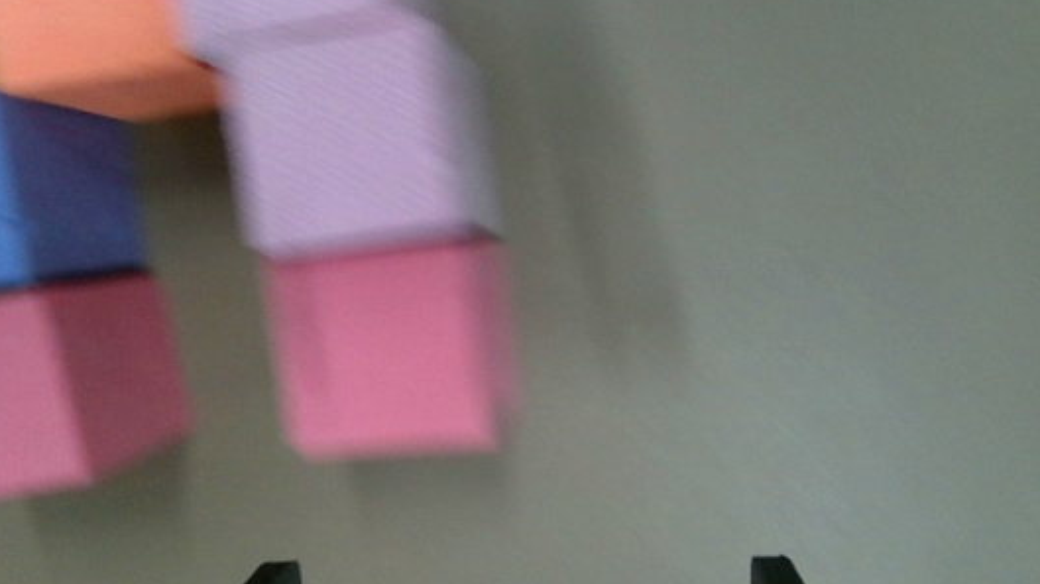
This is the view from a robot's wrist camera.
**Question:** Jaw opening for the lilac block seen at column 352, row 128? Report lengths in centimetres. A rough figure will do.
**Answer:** 6 cm.

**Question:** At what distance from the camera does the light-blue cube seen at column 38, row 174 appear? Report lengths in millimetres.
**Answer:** 243 mm.

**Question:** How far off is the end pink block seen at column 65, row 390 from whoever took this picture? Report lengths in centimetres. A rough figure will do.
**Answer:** 24 cm.

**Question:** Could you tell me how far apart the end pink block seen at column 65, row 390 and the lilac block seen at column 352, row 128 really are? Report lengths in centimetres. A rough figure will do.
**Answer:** 13 cm.

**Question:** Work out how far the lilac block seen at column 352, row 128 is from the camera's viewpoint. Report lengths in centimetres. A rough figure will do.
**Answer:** 21 cm.

